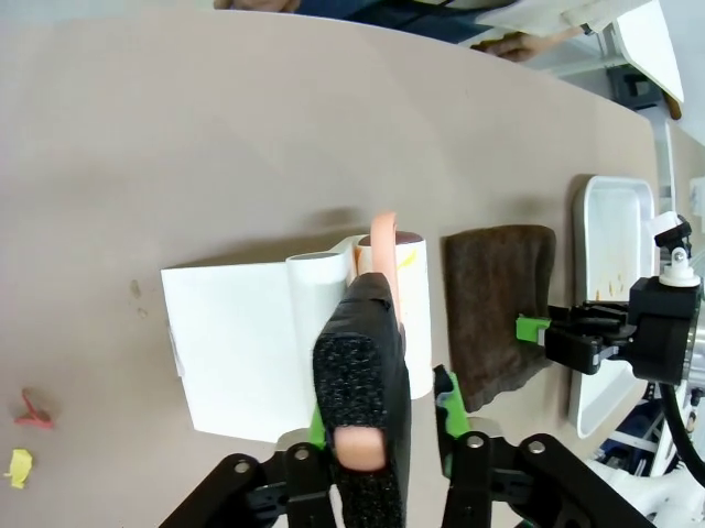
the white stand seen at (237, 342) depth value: 20.2cm
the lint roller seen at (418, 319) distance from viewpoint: 23.7cm
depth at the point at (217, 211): 22.6cm
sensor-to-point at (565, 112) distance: 42.0cm
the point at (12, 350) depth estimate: 16.5cm
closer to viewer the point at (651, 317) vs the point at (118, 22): The point at (118, 22)
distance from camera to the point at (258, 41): 22.6cm
